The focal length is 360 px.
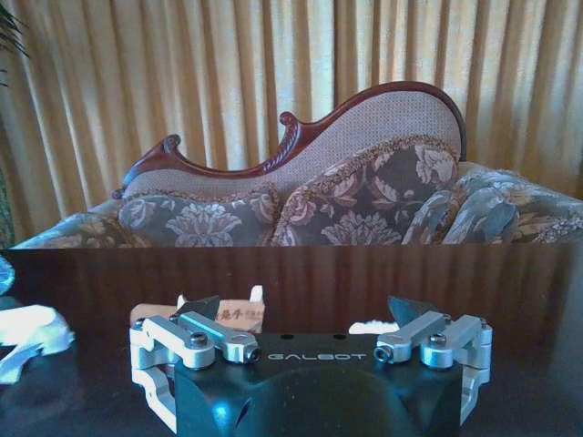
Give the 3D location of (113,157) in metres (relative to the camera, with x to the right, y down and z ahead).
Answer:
(-1.141, -0.413, 2.319)

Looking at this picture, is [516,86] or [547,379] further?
[516,86]

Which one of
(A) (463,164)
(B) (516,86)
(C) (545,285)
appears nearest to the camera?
(C) (545,285)

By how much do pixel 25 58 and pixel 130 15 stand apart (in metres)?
0.720

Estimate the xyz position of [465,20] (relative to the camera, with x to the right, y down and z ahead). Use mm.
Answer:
(979, -1102, 1949)

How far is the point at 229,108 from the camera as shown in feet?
7.083

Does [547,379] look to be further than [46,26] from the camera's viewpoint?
No

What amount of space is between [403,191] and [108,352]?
1.251 m

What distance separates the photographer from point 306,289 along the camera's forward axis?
0.436 m

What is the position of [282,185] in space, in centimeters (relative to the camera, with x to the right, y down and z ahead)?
(-2.4, -16.1, 164.0)

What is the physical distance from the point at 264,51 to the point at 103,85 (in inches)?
39.96

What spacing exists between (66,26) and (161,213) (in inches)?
57.31

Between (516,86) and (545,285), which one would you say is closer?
(545,285)

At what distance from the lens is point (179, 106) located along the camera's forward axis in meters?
2.169

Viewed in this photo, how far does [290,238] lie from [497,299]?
3.582 feet

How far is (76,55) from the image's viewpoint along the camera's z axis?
212.1cm

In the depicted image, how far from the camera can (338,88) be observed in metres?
2.069

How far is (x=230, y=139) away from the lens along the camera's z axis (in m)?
2.219

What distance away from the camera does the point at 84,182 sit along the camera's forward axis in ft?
7.695

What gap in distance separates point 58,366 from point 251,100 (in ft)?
6.567

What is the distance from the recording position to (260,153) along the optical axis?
7.335ft

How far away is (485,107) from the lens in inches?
81.77

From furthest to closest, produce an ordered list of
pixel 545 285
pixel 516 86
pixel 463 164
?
pixel 516 86, pixel 463 164, pixel 545 285
